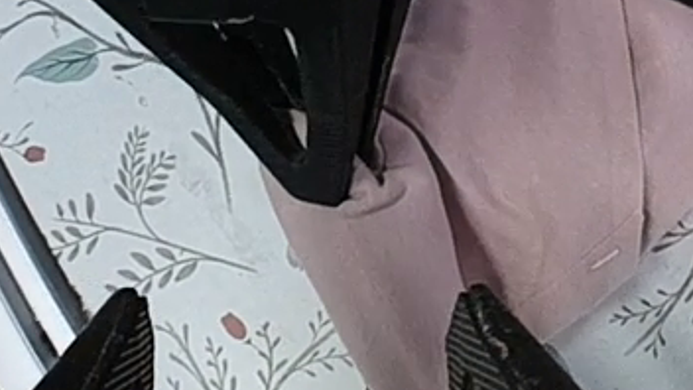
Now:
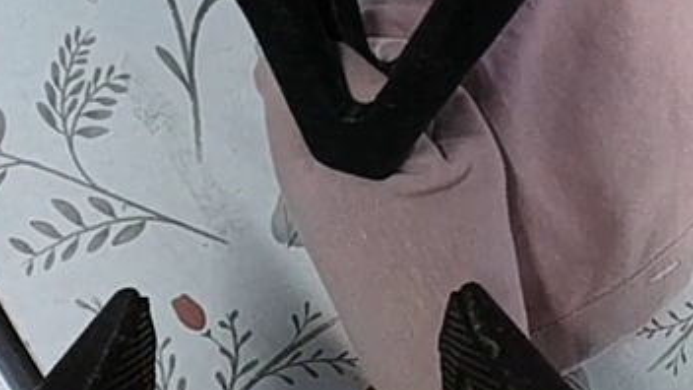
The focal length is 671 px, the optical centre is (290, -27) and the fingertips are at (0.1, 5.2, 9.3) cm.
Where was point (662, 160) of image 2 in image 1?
[594, 164]
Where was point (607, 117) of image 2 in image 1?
[540, 133]
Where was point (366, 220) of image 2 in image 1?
[328, 240]
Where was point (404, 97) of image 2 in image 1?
[318, 145]
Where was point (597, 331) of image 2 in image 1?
[546, 316]
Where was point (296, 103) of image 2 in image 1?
[264, 159]
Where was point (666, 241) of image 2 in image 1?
[604, 232]
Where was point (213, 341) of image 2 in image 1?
[253, 347]
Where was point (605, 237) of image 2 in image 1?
[546, 235]
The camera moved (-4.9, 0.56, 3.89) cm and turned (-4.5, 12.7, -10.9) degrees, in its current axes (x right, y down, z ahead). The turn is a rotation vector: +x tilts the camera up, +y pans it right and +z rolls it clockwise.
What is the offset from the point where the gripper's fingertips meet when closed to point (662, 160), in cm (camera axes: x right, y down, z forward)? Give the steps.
Match in image 1: (594, 164)
Lens distortion: too large to triangulate
Estimated depth ~ 12.4 cm
Right of the camera ~ 7.9 cm
Down from the camera ~ 4.0 cm
From the fingertips = (right, down, depth) - fingertips = (7.9, 4.0, 12.4) - (0.1, 5.2, 9.3) = (7.8, -1.2, 3.1) cm
Between the fingers? no
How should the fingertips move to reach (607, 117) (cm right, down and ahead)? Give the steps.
Match in image 1: (540, 133)
Lens distortion: noticeable, but triangulation still works here
With the camera's turn undone = (540, 133) rotated by (4.5, -12.7, 10.9) degrees = (352, 100)
Parallax in x = 352 - 607 = -255 px
Pixels from centre = 352 - 290 = 62 px
Depth = (focal length * move right - pixels from centre * move ahead) / parallax = (671 * (-4.9) - 62 * 3.89) / (-255) = (-3287.9 - 241.18) / (-255) = -3529.08 / (-255) = 13.8 cm
Right of the camera ~ 7.2 cm
Down from the camera ~ 3.3 cm
From the fingertips = (right, down, depth) - fingertips = (7.2, 3.3, 13.8) - (0.1, 5.2, 9.3) = (7.1, -1.9, 4.5) cm
Between the fingers? no
